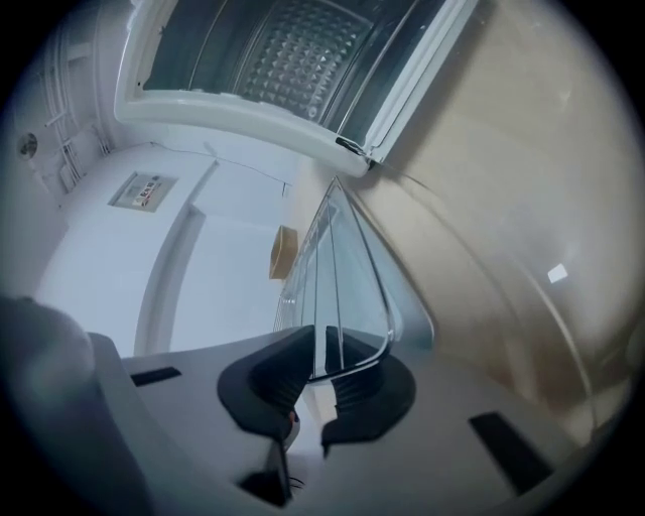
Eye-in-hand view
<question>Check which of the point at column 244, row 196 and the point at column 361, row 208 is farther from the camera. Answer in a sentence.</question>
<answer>Looking at the point at column 244, row 196 and the point at column 361, row 208, the one further back is the point at column 244, row 196.</answer>
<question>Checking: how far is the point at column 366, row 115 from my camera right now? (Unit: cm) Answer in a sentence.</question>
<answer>The distance from the camera to the point at column 366, row 115 is 12.4 cm.</answer>
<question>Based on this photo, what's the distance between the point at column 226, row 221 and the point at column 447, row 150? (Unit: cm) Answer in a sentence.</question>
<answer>The 3D distance between the point at column 226, row 221 and the point at column 447, row 150 comes to 144.1 cm.</answer>
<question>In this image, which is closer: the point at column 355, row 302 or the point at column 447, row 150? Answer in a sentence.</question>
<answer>Between the point at column 355, row 302 and the point at column 447, row 150, the one more in the foreground is the point at column 447, row 150.</answer>
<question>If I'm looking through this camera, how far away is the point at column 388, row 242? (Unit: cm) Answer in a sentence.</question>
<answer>The point at column 388, row 242 is at a depth of 13.0 cm.</answer>
